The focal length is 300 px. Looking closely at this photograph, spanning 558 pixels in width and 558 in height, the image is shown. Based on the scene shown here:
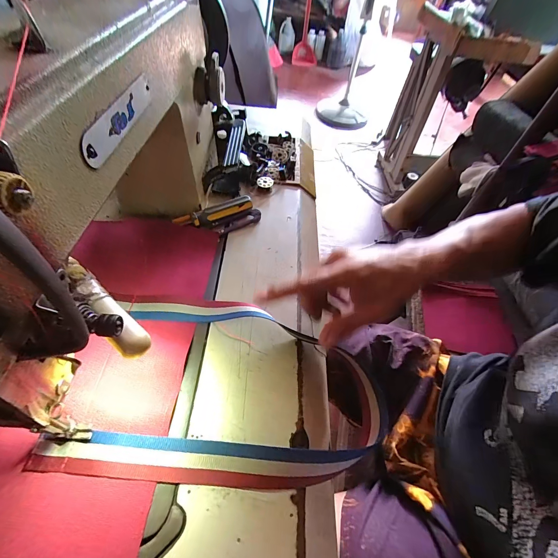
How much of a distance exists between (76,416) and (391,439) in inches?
14.14

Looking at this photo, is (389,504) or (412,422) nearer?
(389,504)

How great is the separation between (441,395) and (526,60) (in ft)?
5.332

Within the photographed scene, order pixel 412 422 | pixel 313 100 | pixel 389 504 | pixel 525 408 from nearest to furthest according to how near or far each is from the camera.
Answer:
pixel 525 408 → pixel 389 504 → pixel 412 422 → pixel 313 100

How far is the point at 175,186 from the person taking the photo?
365 mm

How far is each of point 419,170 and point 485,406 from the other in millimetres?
1724

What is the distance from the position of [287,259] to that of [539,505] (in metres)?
0.311

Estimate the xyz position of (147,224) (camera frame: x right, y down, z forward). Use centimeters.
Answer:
(-16.8, -7.0, 37.8)

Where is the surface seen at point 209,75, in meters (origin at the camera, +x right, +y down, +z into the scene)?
(-0.082, -0.242, 0.351)

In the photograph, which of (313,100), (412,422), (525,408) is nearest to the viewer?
(525,408)

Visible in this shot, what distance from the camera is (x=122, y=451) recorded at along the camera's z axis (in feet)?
0.748

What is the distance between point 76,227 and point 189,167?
0.219 metres

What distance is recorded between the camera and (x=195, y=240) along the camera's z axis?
37.5 cm

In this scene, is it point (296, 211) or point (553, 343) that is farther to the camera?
point (296, 211)

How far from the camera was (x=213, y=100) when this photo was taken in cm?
37.0

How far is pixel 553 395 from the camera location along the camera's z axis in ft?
0.745

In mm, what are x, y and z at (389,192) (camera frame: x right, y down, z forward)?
(658, -516, 1760)

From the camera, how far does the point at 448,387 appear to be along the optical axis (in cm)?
42.1

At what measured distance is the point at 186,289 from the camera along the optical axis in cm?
32.8

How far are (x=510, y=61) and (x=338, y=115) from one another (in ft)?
4.032

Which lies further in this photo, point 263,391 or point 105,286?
point 105,286

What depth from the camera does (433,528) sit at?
1.034ft

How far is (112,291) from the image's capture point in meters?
0.319
